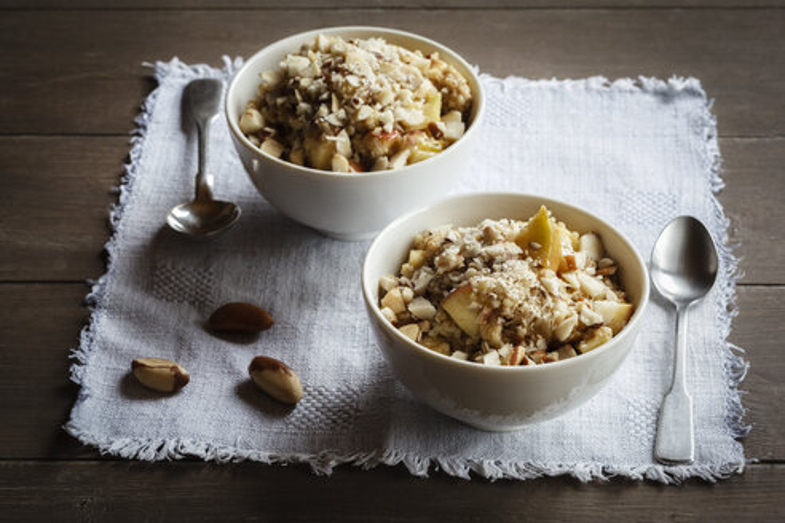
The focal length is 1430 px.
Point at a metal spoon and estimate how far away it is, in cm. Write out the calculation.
Pixel: (683, 290)
Edges: (674, 463), (686, 217)
Size in the image = √((686 - 674)² + (463 - 217)²) = 246 px
Actual size ≈ 13.1 cm
Distance from the camera = focal length · actual size / size in the image = 1430 · 13.1 / 246 = 76.2 cm
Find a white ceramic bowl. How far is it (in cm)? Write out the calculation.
Pixel: (500, 381)
Edges: (362, 283), (621, 359)
Size in the image = √((621 - 362)² + (359 - 283)²) = 270 px
Actual size ≈ 12.4 cm
Distance from the camera = focal length · actual size / size in the image = 1430 · 12.4 / 270 = 65.7 cm
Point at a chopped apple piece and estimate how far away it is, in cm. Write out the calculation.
Pixel: (541, 239)
Edges: (535, 216), (554, 270)
Size in the image = √((554 - 535)² + (270 - 216)²) = 57 px
Actual size ≈ 2.8 cm
Distance from the camera = focal length · actual size / size in the image = 1430 · 2.8 / 57 = 70.2 cm
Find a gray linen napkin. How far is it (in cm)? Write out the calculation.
Pixel: (329, 322)
Edges: (75, 351), (731, 260)
Size in the image = √((731 - 75)² + (351 - 260)²) = 662 px
Actual size ≈ 35.4 cm
Distance from the camera = focal length · actual size / size in the image = 1430 · 35.4 / 662 = 76.5 cm
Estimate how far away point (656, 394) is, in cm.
71.4
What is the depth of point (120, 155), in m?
0.877
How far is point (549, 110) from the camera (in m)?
0.899
